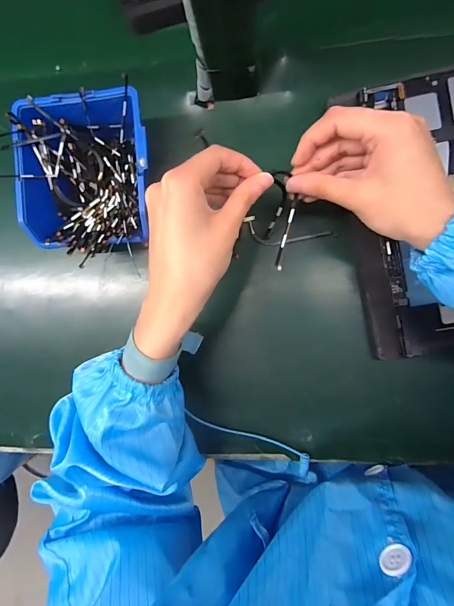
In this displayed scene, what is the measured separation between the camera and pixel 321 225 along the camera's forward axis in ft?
1.064

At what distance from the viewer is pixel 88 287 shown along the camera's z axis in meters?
0.350

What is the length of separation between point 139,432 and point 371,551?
172 millimetres

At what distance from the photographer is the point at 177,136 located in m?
0.344

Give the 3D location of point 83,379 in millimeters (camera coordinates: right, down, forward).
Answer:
(-108, 58, 254)

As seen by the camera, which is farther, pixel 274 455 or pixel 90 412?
pixel 274 455

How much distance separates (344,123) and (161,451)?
10.04 inches

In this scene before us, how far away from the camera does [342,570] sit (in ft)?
0.690

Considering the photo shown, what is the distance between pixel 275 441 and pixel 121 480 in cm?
15.0

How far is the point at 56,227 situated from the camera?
12.55 inches

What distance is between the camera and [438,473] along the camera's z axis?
0.314 metres

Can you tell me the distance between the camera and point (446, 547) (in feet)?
0.665

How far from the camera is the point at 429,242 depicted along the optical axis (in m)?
0.211

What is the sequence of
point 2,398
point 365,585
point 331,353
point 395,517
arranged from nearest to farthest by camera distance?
1. point 365,585
2. point 395,517
3. point 331,353
4. point 2,398

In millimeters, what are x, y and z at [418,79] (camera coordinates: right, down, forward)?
(168, -196, 298)

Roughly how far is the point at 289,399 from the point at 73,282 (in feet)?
0.828

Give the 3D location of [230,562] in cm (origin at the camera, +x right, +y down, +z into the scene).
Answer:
(0.2, 18.1, 23.6)

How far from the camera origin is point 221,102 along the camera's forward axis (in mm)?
330

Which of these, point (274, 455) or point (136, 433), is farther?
point (274, 455)

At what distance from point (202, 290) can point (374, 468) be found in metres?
0.242

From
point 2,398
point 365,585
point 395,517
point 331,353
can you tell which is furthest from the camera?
point 2,398

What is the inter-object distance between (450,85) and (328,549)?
1.251 ft

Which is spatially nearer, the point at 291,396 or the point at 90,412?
the point at 90,412
